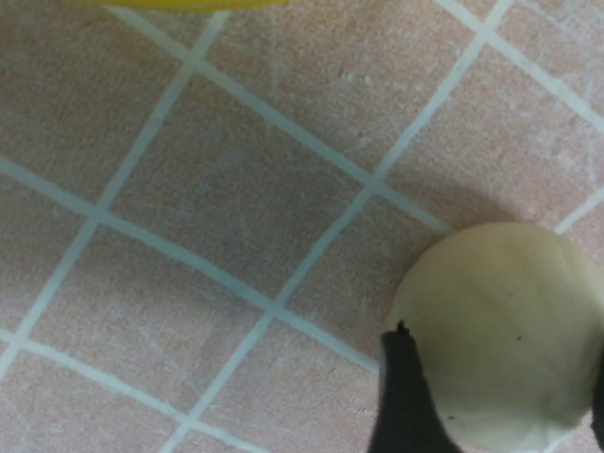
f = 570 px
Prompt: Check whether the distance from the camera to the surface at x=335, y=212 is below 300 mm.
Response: Yep

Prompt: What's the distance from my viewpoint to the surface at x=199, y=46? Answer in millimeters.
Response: 121 mm

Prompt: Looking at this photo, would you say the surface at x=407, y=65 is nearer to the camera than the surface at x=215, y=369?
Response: Yep

